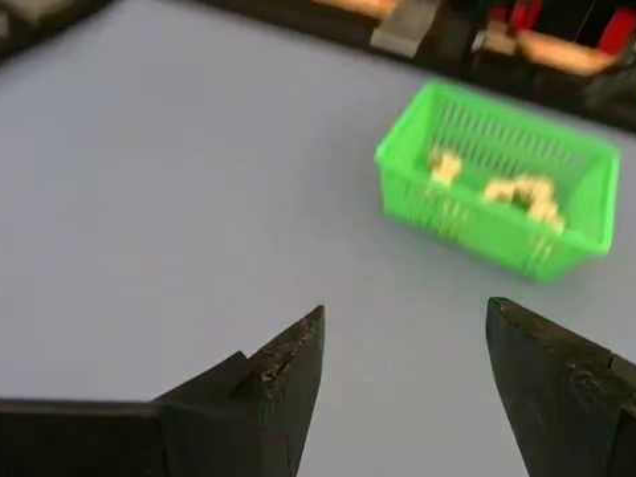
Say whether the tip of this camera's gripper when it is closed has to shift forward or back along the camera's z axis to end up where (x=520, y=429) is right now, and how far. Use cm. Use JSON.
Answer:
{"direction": "back", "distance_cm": 2.4}

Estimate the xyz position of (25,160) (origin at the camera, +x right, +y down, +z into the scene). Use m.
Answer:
(-0.216, -0.058, 0.338)

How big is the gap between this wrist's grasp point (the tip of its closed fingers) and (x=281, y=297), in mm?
169

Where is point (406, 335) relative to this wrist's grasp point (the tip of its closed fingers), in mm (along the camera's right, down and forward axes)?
(34, 39, 149)

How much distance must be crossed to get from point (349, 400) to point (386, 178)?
14.3 cm

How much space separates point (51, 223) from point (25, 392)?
0.118 m

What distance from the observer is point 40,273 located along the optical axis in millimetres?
275

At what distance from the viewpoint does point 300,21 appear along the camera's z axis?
50.0 cm

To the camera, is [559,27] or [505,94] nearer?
[505,94]

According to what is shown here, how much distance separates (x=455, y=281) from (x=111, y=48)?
1.338 ft

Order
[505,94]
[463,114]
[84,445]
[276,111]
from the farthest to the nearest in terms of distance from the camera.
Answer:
[505,94] → [276,111] → [463,114] → [84,445]

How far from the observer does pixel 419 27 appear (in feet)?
1.538

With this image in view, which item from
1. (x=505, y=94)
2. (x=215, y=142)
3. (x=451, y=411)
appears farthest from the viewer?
(x=505, y=94)

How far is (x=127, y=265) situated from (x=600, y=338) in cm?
30.7

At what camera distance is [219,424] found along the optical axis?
4.8 centimetres

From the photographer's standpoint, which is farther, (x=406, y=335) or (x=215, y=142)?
(x=215, y=142)

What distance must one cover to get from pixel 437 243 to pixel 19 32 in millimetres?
429

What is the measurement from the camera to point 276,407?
0.066 meters

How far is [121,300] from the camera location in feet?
0.869

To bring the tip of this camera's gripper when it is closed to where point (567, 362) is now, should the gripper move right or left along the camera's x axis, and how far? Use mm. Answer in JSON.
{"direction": "right", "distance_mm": 21}

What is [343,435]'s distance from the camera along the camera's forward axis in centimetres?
21.8

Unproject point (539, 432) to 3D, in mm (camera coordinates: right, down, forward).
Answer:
(41, 36, 75)

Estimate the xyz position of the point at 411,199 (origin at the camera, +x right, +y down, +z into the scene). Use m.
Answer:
(0.064, -0.027, 0.287)

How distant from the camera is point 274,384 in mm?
66

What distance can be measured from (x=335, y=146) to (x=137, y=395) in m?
0.240

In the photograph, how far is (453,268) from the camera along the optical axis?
0.956 ft

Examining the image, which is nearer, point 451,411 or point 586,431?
point 586,431
